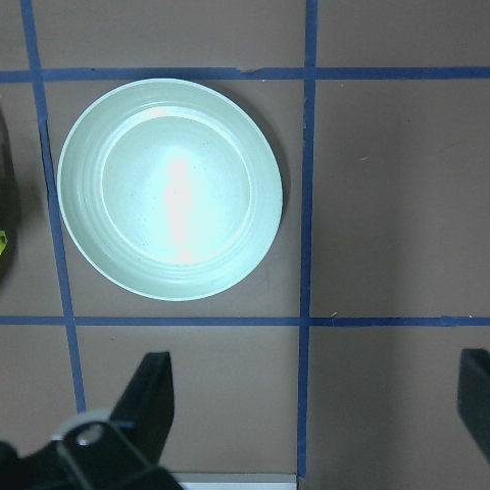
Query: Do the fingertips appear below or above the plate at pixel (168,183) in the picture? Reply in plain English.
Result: In the picture, the fingertips are below the plate at pixel (168,183).
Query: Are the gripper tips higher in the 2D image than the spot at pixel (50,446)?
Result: Yes.
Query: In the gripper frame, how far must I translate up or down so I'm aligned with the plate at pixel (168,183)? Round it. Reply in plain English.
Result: In the gripper's frame, the plate sits relative to its pointing line, up or down, at 0.03 metres up.
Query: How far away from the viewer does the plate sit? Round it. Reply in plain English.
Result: The range from the camera to the plate is 0.44 metres.
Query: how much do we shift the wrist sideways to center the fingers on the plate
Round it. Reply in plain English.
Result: The off-center distance of the plate from the gripper centerline is 0.12 metres to the left.
